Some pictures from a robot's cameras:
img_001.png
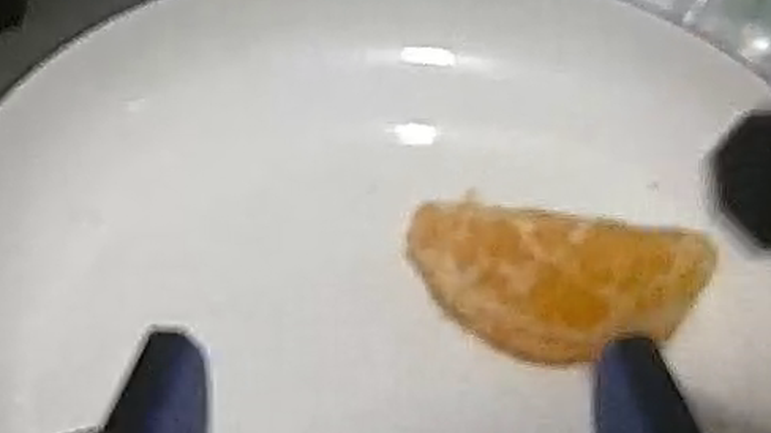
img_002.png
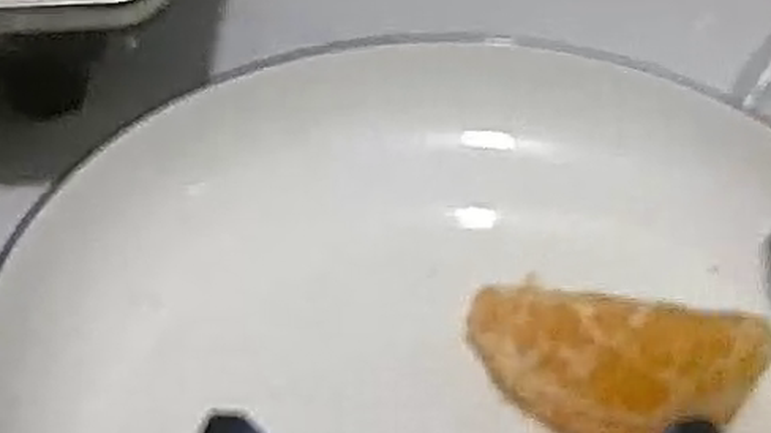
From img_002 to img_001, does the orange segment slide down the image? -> No
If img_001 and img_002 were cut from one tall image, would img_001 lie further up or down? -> Down
